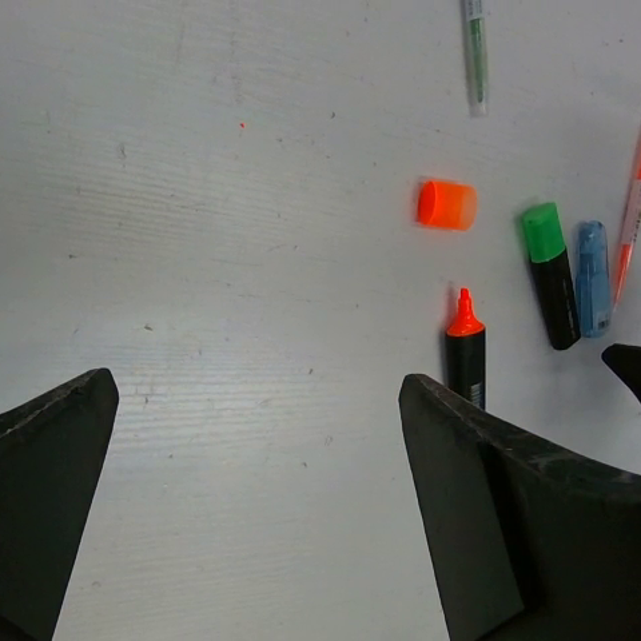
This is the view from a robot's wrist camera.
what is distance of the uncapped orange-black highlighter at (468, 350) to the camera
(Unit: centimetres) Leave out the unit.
32.3
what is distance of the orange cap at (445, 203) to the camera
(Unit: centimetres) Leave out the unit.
30.0
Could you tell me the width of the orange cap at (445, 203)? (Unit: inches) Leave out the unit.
1.1
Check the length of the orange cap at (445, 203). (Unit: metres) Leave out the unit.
0.038
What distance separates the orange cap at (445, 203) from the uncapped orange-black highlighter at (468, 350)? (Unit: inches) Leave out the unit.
3.6
